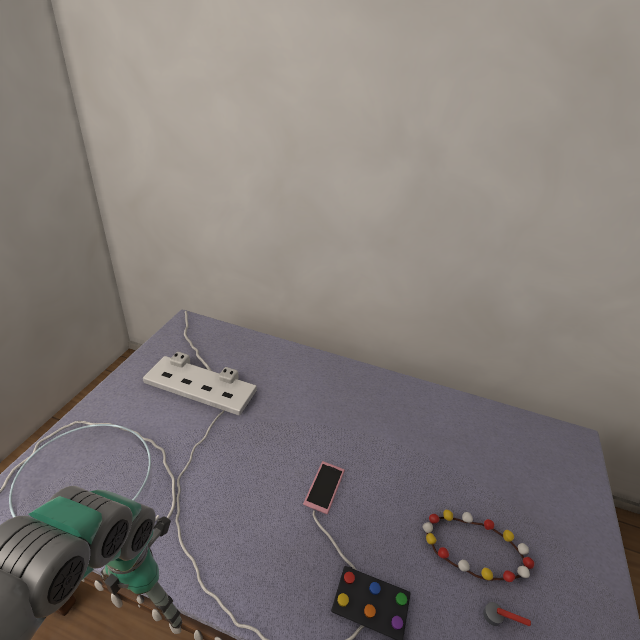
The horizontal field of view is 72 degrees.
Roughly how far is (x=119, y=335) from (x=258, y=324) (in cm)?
94.5

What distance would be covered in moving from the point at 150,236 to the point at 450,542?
1875 millimetres

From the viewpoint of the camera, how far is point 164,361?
159.7 centimetres

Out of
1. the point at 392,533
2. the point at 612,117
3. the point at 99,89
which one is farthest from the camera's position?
the point at 99,89

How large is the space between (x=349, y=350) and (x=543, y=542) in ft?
3.834

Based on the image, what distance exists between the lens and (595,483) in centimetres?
136.1

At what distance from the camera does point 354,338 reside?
2.110 metres

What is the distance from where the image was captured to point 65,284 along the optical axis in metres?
2.123

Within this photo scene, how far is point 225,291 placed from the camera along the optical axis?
222.3 centimetres

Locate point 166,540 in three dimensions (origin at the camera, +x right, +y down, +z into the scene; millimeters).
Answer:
(-393, 565, 1116)

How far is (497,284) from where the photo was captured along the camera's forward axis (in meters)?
1.720

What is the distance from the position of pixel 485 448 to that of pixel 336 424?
49.6 cm

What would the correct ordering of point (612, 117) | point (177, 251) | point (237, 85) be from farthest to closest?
point (177, 251), point (237, 85), point (612, 117)

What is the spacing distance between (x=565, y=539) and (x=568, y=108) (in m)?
1.266

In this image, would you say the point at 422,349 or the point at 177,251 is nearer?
the point at 422,349

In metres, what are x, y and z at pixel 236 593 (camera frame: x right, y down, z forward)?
(-0.198, 0.648, 1.032)

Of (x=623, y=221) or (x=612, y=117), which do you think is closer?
(x=612, y=117)

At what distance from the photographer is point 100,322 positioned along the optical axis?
7.954ft

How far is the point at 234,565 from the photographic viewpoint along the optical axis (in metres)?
1.081

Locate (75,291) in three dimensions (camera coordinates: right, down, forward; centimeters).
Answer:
(-123.2, -14.4, 219.4)

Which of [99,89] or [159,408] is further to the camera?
[99,89]

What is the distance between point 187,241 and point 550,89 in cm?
160.0

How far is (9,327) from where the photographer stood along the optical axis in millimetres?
1894
